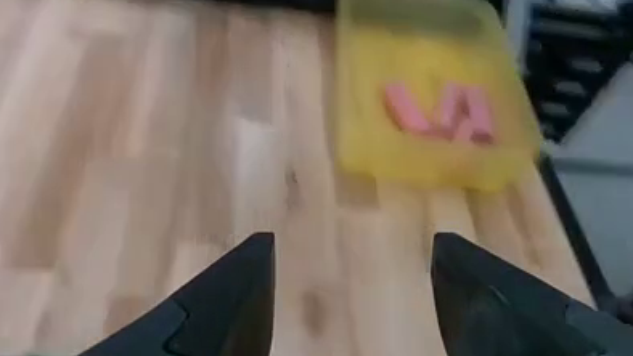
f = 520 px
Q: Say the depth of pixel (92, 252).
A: 39.9 centimetres
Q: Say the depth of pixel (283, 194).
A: 46.9 centimetres
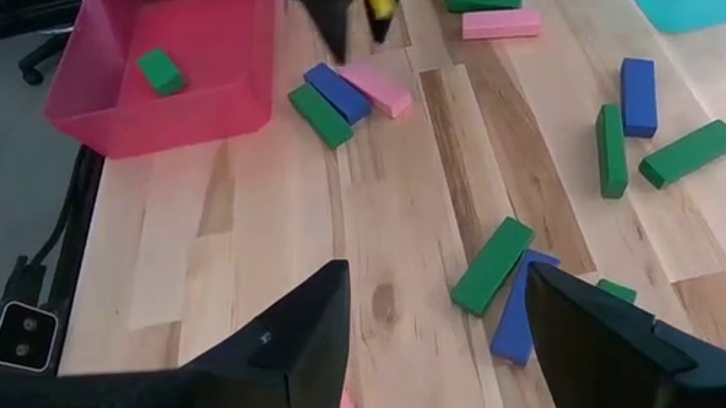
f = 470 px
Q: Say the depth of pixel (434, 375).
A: 30.8 centimetres
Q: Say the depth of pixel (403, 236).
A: 36.5 centimetres
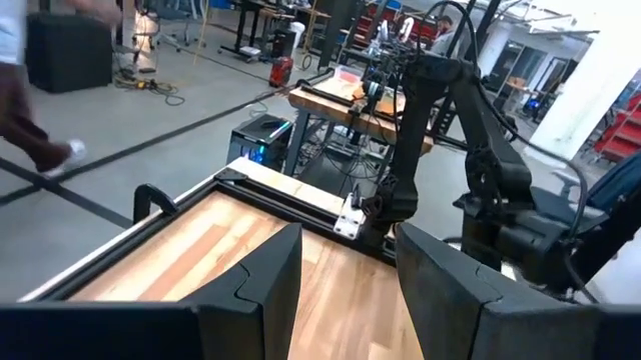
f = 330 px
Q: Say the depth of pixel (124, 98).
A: 307.2 centimetres
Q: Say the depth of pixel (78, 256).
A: 148.8 centimetres
